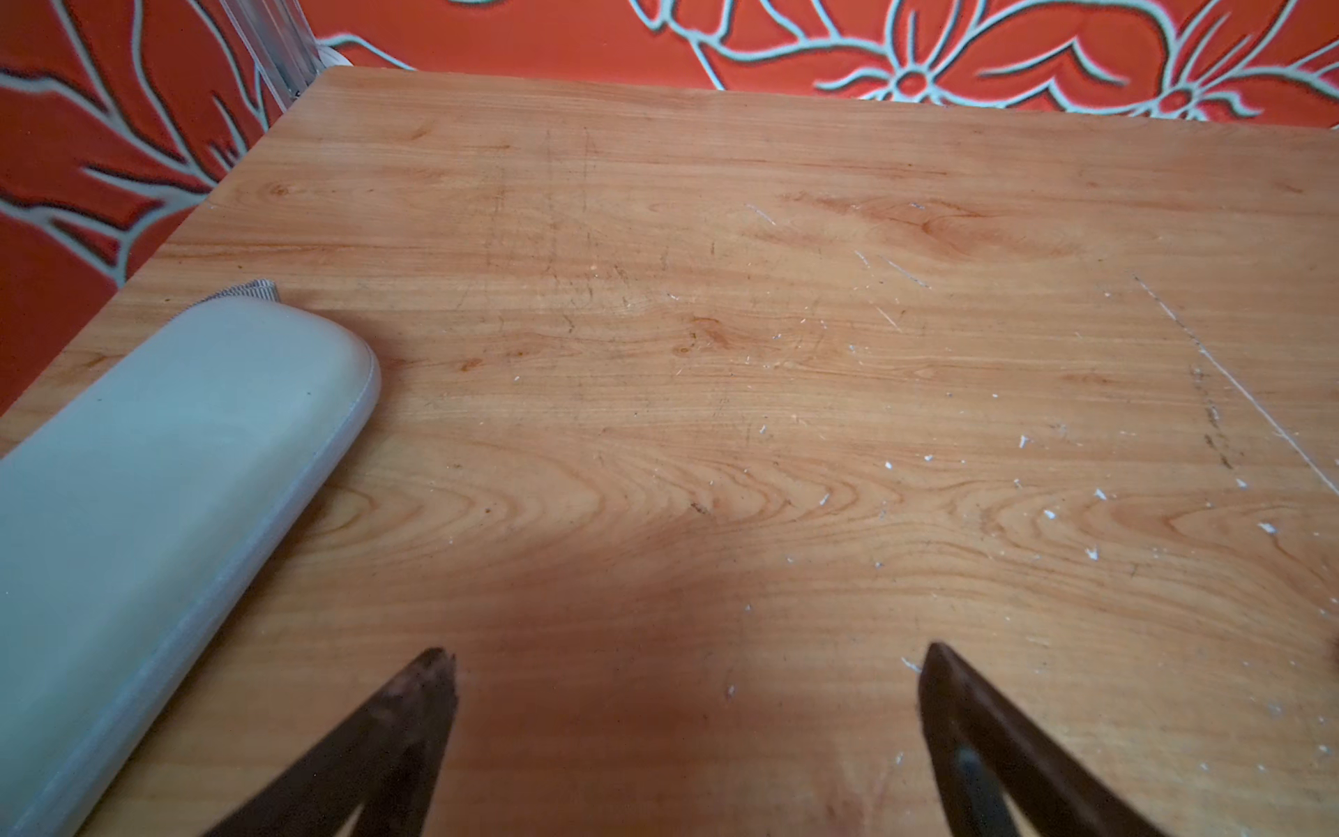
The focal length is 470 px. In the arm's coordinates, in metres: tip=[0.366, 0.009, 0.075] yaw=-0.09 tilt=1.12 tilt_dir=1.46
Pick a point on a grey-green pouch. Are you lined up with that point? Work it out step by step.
Grey-green pouch: pixel (167, 507)
Spot straight below the gripper: (669, 709)
Gap right in the image: about -0.137 m
Gap up in the image: about 0.040 m
Image right, in the arm's axes = (cos(yaw), sin(yaw)) = (cos(-0.09), sin(-0.09)) = (0.996, -0.090)
Image up, in the arm's axes = (-sin(yaw), cos(yaw)) = (0.090, 0.996)
Move = gap right * image right + gap up * image up = -0.137 * (0.996, -0.090) + 0.040 * (0.090, 0.996) = (-0.133, 0.052) m
New position = tip + move = (0.366, 0.009) + (-0.133, 0.052) = (0.233, 0.061) m
Length of the move = sqrt((-0.133)^2 + 0.052^2) = 0.143 m
Lined up (within 0.02 m)? 0.143 >= 0.02, so no
